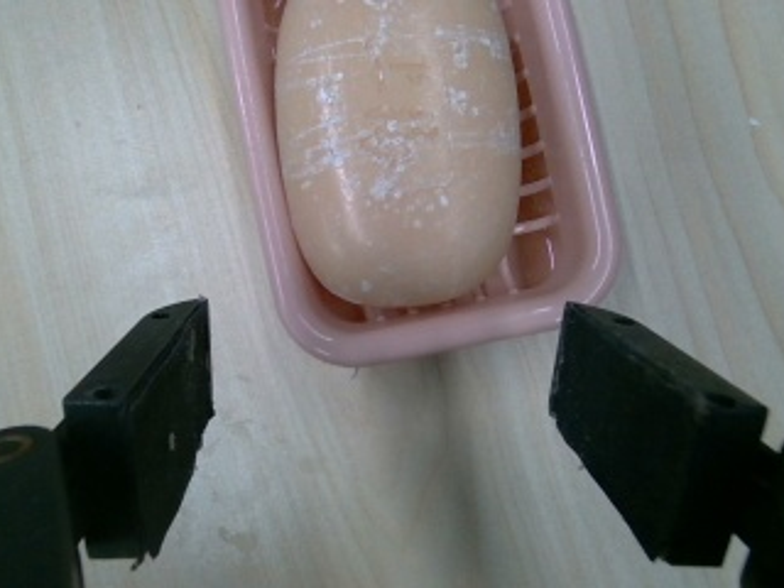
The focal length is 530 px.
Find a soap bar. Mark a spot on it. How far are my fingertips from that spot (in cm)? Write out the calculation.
Where the fingertips would meet: at (372, 324), depth ≈ 11.2 cm
Soap bar: at (398, 99), depth ≈ 12.0 cm
Forward = object depth − fingertip depth = 12.0 − 11.2 = 0.8 cm
Right of the fingertips ≈ 0.7 cm
Down from the fingertips ≈ -5.0 cm
Straight-line distance = √(forward² + right² + down²) = √(0.8² + 0.7² + (-5.0)²) = 5.1 cm
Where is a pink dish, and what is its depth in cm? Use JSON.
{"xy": [559, 263], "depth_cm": 13.5}
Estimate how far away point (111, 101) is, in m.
0.174
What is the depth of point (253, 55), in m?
0.135
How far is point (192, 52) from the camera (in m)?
0.172
